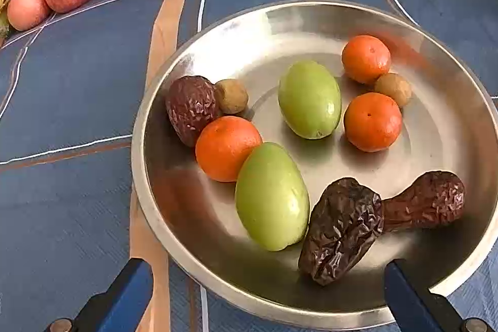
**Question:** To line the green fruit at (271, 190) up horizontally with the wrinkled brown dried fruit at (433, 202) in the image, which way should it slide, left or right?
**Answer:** Right

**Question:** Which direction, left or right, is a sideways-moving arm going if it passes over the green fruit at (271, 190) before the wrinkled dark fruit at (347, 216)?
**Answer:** Right

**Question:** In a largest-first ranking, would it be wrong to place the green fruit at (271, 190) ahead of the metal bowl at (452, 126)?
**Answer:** Yes

